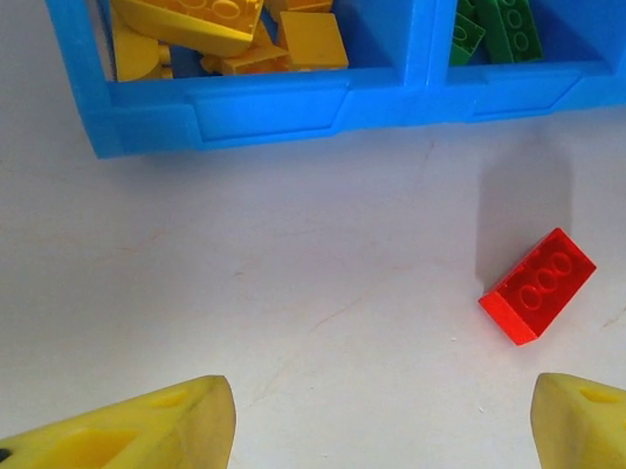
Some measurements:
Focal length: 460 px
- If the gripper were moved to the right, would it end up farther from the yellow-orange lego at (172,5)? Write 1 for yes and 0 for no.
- 1
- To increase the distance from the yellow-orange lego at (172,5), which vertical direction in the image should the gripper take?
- Down
